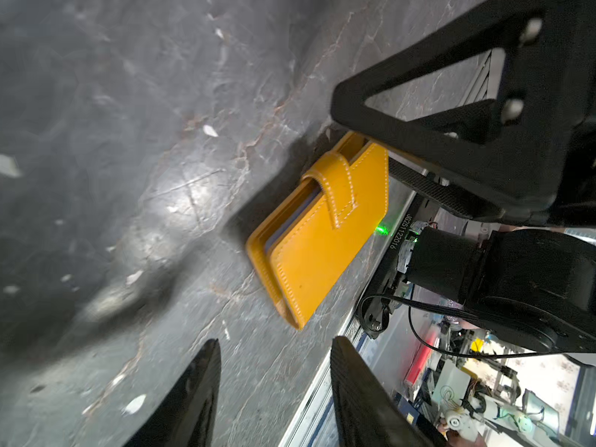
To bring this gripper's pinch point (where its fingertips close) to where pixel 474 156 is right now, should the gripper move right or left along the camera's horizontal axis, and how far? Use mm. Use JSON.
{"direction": "right", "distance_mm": 65}

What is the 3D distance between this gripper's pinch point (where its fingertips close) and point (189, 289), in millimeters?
45

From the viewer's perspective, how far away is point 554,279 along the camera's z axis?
204 mm

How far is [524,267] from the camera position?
21.6 centimetres

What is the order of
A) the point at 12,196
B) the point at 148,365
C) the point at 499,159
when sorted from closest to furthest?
the point at 12,196 → the point at 499,159 → the point at 148,365

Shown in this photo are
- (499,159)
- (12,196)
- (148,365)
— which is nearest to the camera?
(12,196)

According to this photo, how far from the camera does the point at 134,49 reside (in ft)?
0.23

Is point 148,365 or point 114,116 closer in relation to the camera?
point 114,116

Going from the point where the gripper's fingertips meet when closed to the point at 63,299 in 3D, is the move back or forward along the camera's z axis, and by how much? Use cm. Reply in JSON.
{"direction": "back", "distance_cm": 2.2}

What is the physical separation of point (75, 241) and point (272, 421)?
0.616ft

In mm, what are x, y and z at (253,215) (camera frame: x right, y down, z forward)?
(-23, -4, 124)

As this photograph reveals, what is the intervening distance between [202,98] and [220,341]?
0.11 metres

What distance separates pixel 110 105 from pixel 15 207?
36 millimetres

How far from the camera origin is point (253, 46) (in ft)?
0.33

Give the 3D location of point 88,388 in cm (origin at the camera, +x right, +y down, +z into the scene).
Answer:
(-7.6, 5.6, 8.7)

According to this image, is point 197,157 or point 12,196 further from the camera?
point 197,157

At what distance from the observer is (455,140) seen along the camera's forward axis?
8.8 centimetres

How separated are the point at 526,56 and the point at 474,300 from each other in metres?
0.21

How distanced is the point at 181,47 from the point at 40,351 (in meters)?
0.10

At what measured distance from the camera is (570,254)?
207 millimetres

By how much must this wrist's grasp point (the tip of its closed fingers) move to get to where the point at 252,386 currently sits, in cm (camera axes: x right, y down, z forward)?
(-2.1, 5.1, 6.8)

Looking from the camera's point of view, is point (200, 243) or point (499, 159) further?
point (200, 243)

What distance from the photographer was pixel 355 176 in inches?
5.38

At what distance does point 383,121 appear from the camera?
103 mm

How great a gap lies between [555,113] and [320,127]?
0.311 ft

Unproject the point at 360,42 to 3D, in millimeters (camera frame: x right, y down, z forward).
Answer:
(37, -103, 152)

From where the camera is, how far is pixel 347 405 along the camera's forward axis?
86 mm
